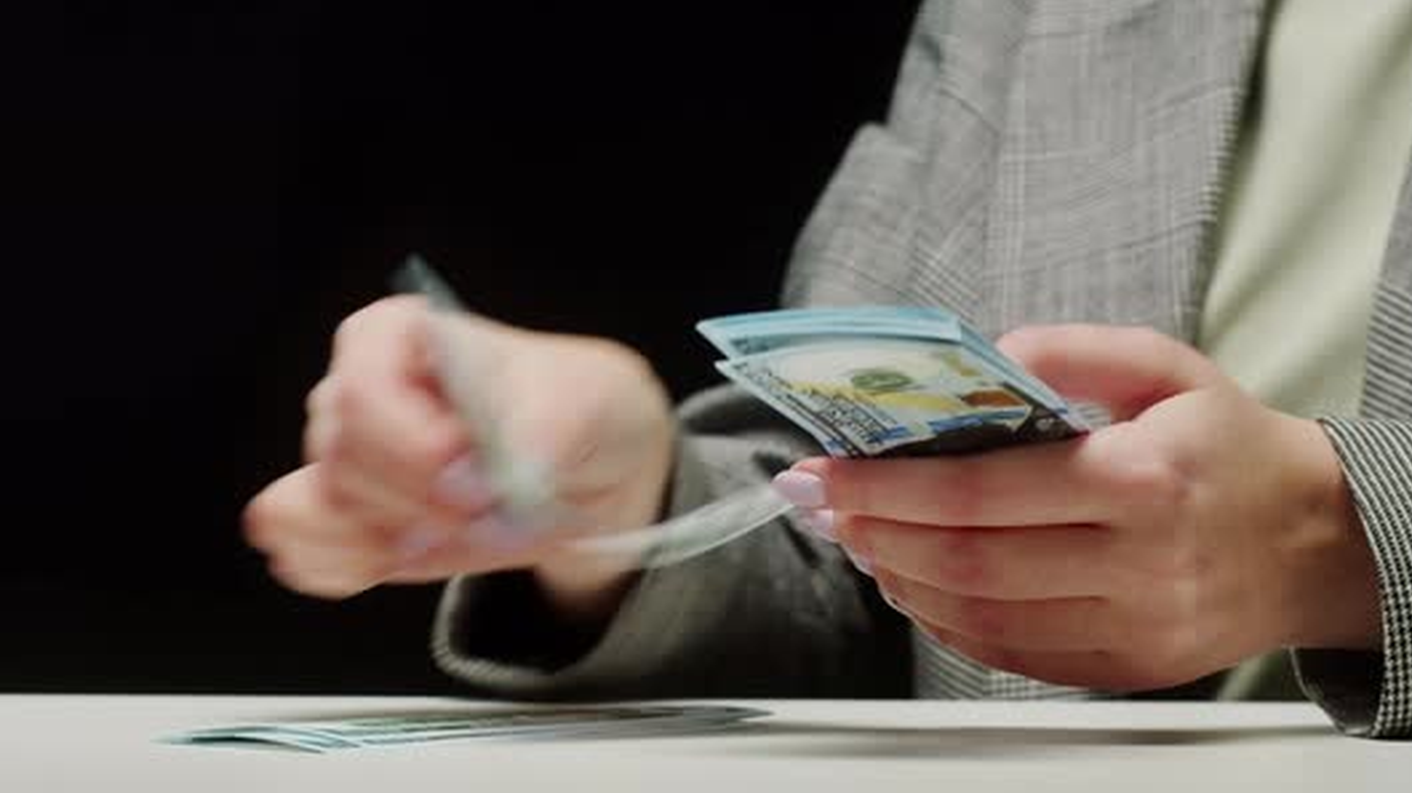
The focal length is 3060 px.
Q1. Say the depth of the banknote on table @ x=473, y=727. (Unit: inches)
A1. 30.5 inches

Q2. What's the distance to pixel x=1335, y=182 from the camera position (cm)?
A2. 105.7 centimetres

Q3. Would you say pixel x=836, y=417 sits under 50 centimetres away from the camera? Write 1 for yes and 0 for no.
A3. 0

